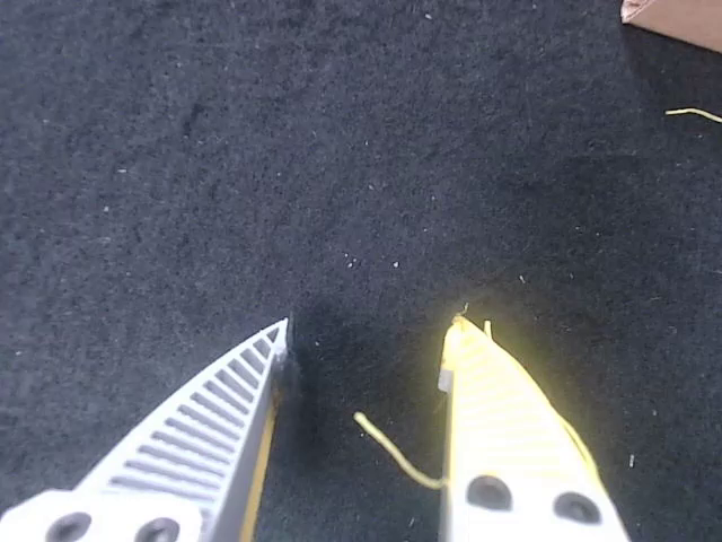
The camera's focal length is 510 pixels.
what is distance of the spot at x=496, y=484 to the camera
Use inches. about 3.0 in
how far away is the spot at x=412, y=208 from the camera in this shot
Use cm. about 14.0 cm
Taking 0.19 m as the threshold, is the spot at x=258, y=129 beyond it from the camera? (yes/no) no
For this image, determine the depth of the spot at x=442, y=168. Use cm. about 14.1 cm
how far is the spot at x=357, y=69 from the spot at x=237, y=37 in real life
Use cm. about 3.3 cm
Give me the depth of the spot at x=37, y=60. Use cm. about 13.4 cm
